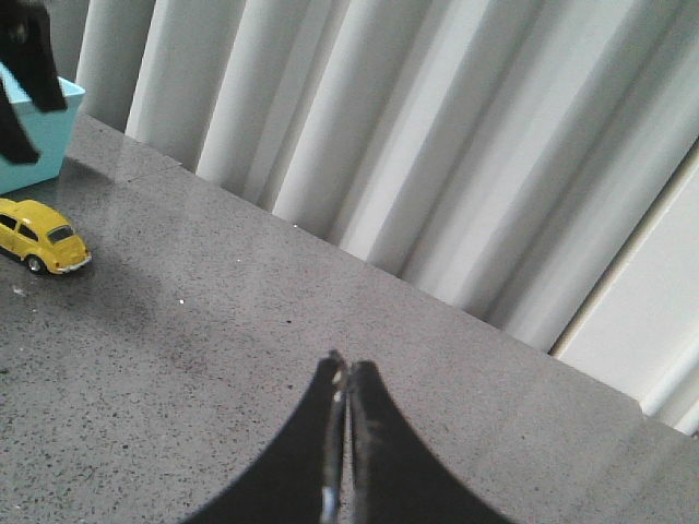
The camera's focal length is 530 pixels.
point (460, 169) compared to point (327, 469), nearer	point (327, 469)
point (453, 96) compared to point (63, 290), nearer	point (63, 290)
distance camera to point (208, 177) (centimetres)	76.2
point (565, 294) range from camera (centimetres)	66.8
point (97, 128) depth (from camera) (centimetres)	75.5
